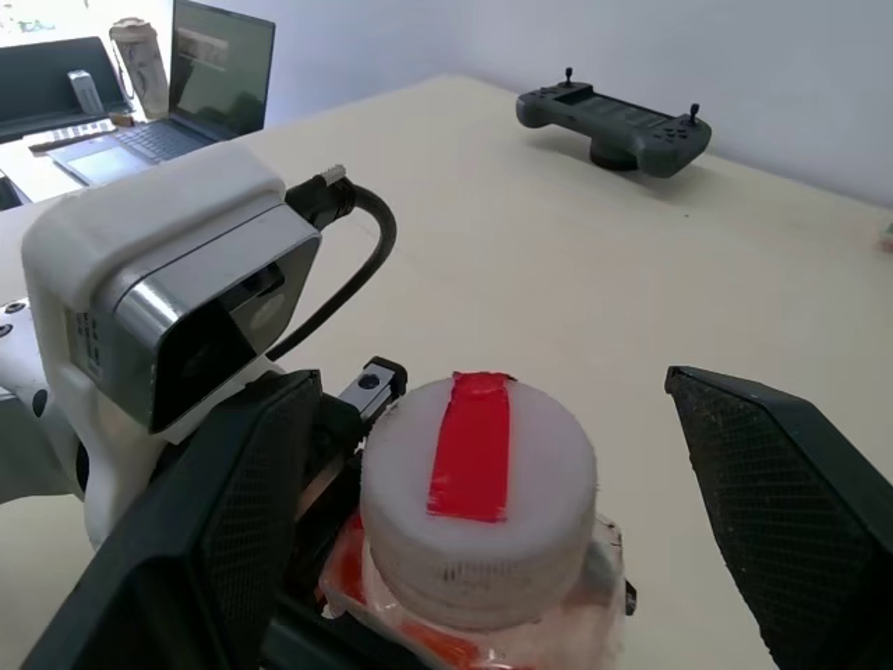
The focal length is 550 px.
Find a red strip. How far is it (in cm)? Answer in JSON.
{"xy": [469, 478], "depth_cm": 8.8}
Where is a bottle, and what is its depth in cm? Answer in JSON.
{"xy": [479, 559], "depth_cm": 7.9}
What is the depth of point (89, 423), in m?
0.116
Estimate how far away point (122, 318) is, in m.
0.090
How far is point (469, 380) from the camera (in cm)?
10.7
